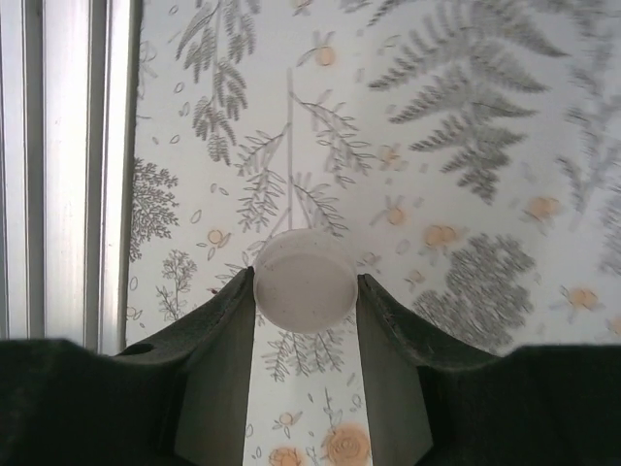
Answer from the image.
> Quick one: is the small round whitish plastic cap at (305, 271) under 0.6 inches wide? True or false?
False
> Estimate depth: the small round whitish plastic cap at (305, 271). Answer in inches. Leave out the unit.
5.3
